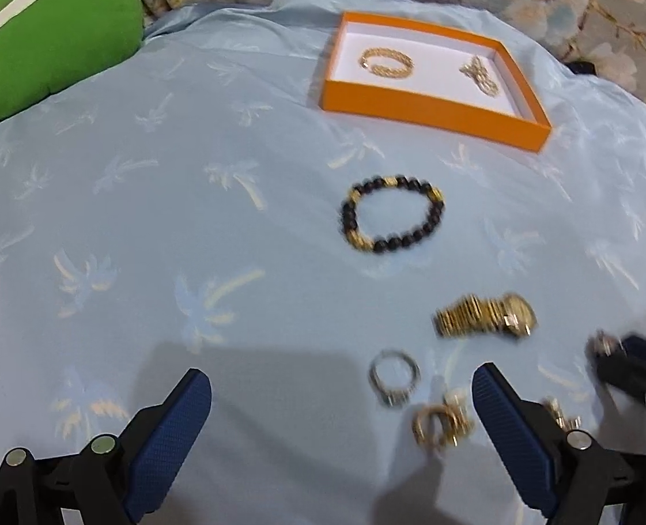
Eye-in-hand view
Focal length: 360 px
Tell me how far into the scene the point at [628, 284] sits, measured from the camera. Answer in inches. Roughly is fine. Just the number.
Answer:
7
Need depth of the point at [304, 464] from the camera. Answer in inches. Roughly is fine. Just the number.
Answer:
4
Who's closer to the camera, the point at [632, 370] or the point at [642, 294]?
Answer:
point at [632, 370]
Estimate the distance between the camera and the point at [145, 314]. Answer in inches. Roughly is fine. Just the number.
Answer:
6
